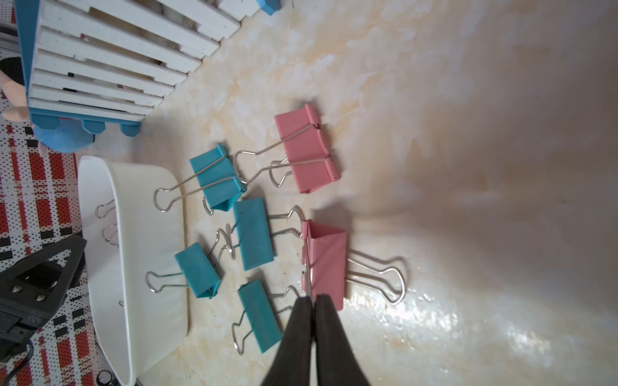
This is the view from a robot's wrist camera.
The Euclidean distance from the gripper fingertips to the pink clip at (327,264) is 4 centimetres.
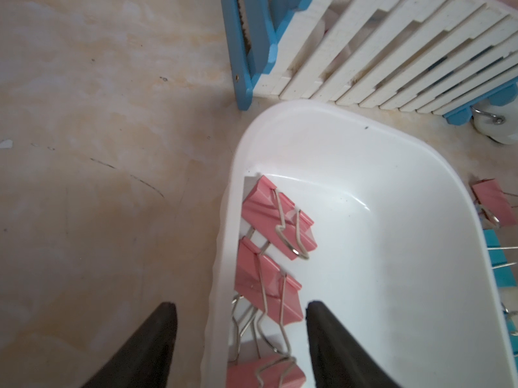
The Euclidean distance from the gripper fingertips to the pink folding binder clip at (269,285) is 4 centimetres.
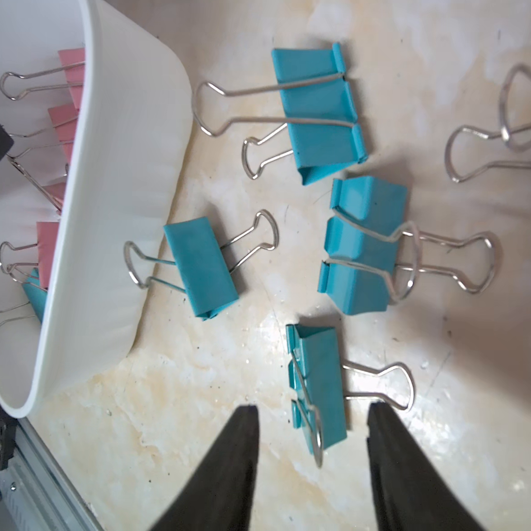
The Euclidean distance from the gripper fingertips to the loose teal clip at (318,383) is 4 centimetres.
